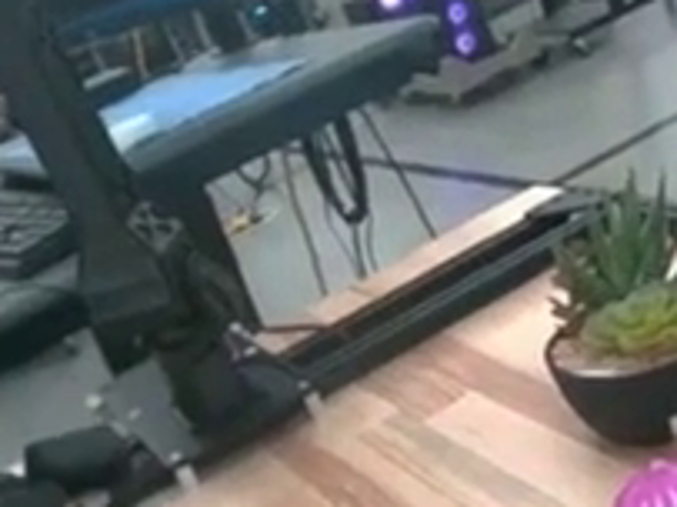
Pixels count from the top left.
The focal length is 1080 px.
**Question:** Give me the range from the camera to the spot at (x=658, y=95). Answer in feet.
**Answer:** 13.7 feet

**Question:** As seen in the photo, which lies farther from the camera: the spot at (x=338, y=78) or the spot at (x=411, y=428)?
**Answer:** the spot at (x=338, y=78)

**Question:** What distance is the spot at (x=158, y=471) from the camera at in feet?
**Answer:** 2.5 feet

**Question:** What's the camera depth reading for the spot at (x=451, y=301) in feet?
**Answer:** 2.8 feet

**Question:** depth from camera for the spot at (x=468, y=91)
Answer in feet.
**Answer:** 16.8 feet

